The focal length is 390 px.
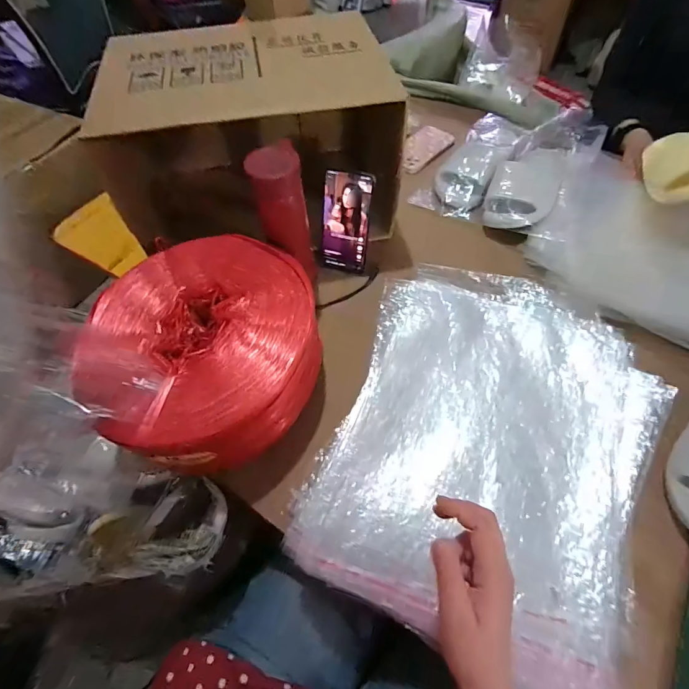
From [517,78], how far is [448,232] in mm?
786

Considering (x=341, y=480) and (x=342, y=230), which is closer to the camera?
(x=341, y=480)

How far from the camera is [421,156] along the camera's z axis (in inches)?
32.01

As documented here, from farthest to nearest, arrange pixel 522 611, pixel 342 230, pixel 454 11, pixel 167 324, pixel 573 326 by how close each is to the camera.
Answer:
pixel 454 11
pixel 342 230
pixel 573 326
pixel 167 324
pixel 522 611

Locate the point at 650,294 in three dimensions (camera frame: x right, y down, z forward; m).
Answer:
(0.518, -0.086, 0.632)

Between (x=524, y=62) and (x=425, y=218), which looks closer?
(x=425, y=218)

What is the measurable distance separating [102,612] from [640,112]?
4.957 feet

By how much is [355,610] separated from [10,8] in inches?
75.67

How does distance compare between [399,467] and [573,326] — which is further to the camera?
[573,326]

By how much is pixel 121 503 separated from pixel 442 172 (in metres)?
0.776

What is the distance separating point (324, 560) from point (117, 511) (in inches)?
12.83

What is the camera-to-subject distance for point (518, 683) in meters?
0.365

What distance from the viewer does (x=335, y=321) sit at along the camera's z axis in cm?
59.8

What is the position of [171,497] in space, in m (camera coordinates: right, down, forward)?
(-0.218, 0.193, 0.512)

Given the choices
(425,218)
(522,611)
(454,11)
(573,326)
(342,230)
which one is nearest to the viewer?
(522,611)

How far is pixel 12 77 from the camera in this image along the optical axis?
143.2 cm

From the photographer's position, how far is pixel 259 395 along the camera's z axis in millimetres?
421

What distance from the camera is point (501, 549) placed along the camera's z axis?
335 millimetres

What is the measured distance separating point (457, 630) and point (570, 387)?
1.067ft

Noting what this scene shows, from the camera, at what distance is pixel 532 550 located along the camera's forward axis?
1.351 feet

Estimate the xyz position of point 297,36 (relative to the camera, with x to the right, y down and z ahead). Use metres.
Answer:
(-0.073, -0.473, 0.578)

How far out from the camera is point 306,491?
0.463 meters

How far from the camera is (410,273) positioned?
651 millimetres
